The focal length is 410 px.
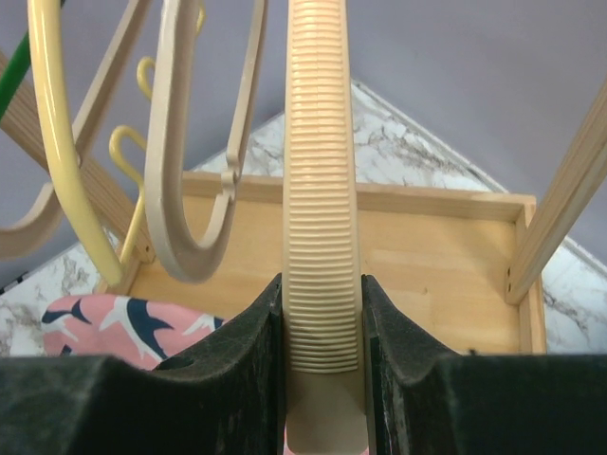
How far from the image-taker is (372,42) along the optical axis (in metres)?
0.673

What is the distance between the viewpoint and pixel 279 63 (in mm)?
729

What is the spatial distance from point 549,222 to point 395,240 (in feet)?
0.776

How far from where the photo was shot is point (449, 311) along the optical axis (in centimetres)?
51.4

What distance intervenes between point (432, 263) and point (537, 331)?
158 mm

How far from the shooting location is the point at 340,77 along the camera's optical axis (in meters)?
0.123

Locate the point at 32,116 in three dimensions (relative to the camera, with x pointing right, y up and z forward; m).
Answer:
(-0.264, 0.109, 0.428)

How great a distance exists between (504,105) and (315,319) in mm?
504

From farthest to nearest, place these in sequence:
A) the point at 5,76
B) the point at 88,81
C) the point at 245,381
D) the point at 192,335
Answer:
the point at 88,81 → the point at 192,335 → the point at 5,76 → the point at 245,381

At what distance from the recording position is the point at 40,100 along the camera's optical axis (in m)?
0.165

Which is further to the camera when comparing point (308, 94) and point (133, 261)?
point (133, 261)

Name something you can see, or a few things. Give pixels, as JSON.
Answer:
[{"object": "bare ribbed cream hanger", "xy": [320, 171]}]

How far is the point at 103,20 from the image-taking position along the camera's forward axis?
1.753 feet

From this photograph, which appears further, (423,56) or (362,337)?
(423,56)

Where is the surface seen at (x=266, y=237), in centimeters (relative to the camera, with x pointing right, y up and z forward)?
(-5.3, -1.5, 62.4)

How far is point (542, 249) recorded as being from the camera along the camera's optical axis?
393 millimetres

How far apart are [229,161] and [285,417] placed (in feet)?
0.472

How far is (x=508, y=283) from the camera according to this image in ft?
1.628
